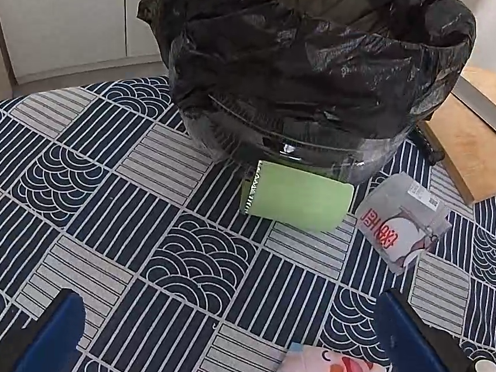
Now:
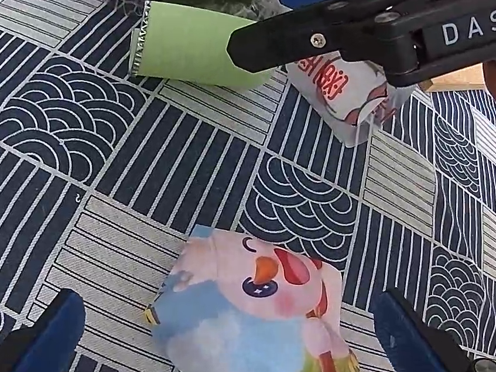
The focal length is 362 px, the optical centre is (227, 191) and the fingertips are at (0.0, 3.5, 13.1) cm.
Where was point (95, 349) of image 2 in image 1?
out of view
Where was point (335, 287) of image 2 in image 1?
out of view
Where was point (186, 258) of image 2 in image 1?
[285, 365]
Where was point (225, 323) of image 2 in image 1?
out of view
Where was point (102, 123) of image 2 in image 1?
[226, 270]
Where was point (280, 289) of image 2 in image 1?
out of view
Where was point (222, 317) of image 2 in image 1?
out of view
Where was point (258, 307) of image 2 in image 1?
out of view
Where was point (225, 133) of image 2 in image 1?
[311, 273]
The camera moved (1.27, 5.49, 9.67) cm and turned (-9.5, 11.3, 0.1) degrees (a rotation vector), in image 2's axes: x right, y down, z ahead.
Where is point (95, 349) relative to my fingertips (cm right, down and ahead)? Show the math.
Same point in image 1: out of view, so can't triangulate
Estimated depth ≈ 14.6 cm
Right of the camera ≈ -6.0 cm
Down from the camera ≈ 7.2 cm
Offset = (right, down, depth) − fingertips = (-6.0, 7.2, 14.6) − (0.0, 3.5, 13.1) = (-6.0, 3.7, 1.5) cm
Between the fingers? no
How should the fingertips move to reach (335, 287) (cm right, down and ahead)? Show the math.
Same point in image 1: out of view, so can't triangulate
Estimated depth ≈ 18.0 cm
Right of the camera ≈ 5.7 cm
Down from the camera ≈ 5.1 cm
Offset = (right, down, depth) − fingertips = (5.7, 5.1, 18.0) − (0.0, 3.5, 13.1) = (5.7, 1.6, 4.9) cm
Between the fingers? no
